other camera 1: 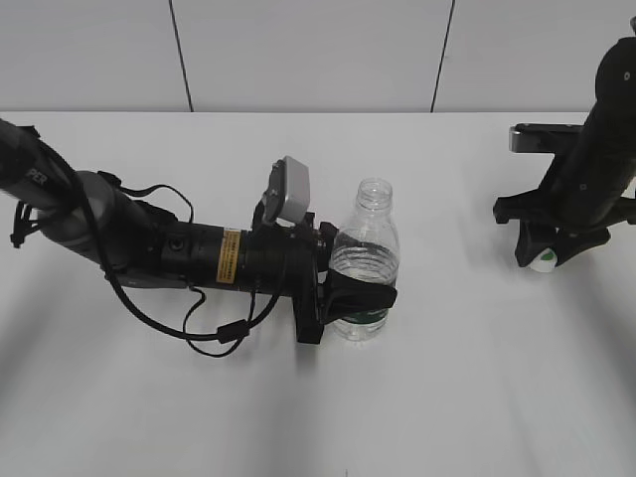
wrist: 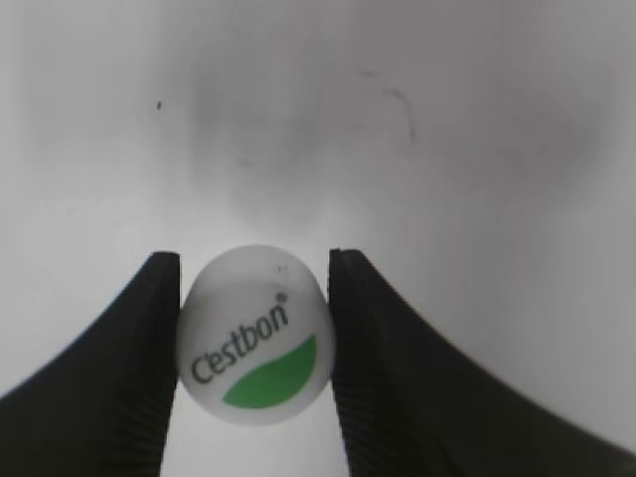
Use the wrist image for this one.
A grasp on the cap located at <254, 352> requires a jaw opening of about 1.1 inches.
